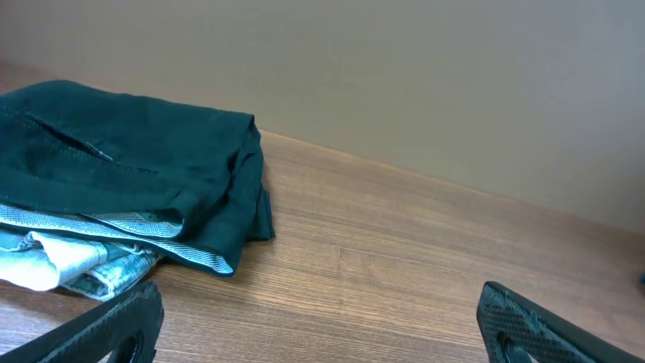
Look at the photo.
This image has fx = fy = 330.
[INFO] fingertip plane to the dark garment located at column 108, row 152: 0.22 m.
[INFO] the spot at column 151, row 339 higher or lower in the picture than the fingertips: Lower.
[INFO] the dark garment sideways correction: Left 0.20 m.
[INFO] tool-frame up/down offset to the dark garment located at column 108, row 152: Down 0.04 m.
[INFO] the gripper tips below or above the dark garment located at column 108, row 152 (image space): Below.
